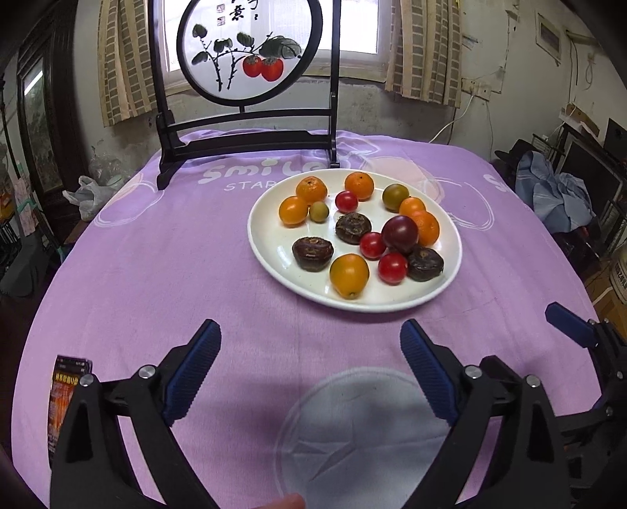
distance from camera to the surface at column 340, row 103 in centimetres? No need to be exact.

90 cm

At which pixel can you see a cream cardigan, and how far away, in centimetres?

There isn't a cream cardigan in this view.

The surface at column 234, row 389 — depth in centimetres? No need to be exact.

17 cm

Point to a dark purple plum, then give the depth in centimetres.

column 400, row 234, 23 cm

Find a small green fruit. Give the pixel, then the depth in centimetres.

column 318, row 212, 30 cm

